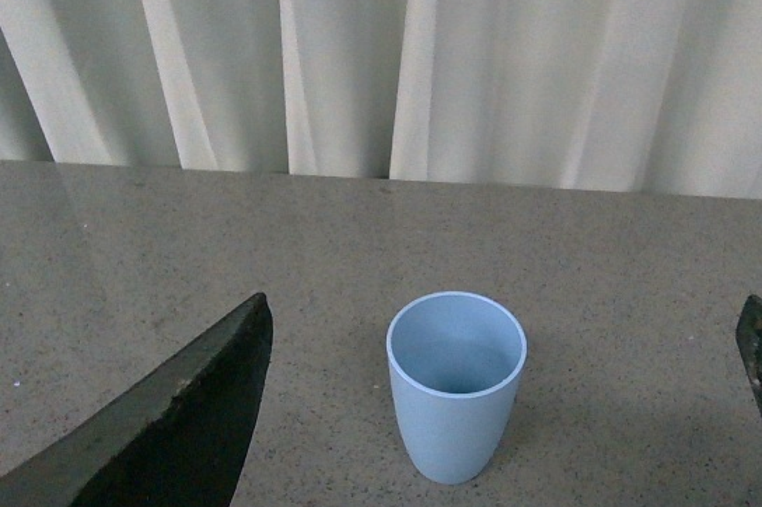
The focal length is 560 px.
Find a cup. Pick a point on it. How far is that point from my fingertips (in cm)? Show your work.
Where the fingertips would meet: pixel (496, 315), depth ~ 10.2 cm
Cup: pixel (455, 346), depth ~ 36.5 cm
Forward = object depth - fingertip depth = 36.5 - 10.2 = 26.3 cm
Right of the fingertips ~ -0.4 cm
Down from the fingertips ~ 7.6 cm
Distance = sqrt(forward**2 + right**2 + down**2) = sqrt(26.3**2 + (-0.4)**2 + 7.6**2) = 27.4 cm
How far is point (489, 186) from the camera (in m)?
0.67
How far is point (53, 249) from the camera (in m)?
0.54
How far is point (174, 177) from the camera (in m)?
0.67
